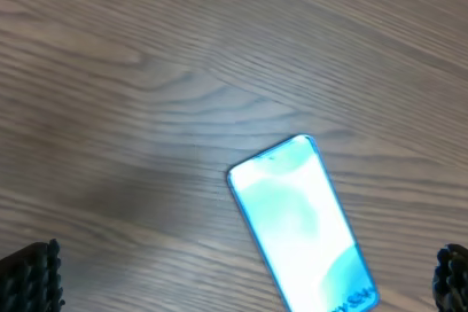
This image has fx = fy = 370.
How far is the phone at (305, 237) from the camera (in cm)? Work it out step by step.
Real size ≈ 7.2 cm
Opposite edges: (264, 257), (345, 219)
Apparent size = √((345 − 264)² + (257 − 219)²) = 89 px
Depth = focal length × real size / apparent size = 370 × 7.2 / 89 = 29.9 cm
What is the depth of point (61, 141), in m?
0.27
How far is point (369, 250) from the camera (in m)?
0.32
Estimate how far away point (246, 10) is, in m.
0.30
